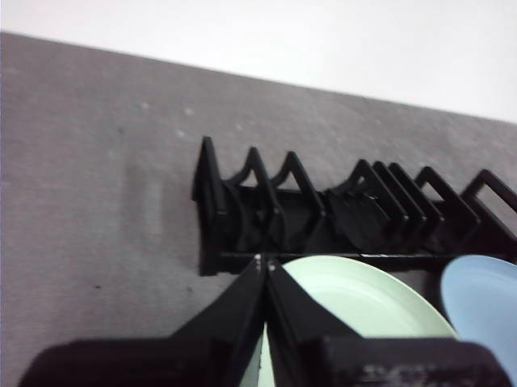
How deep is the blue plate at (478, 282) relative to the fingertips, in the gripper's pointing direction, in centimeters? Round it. 26
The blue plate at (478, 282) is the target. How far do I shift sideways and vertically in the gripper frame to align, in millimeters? 249 to the right / 177 down
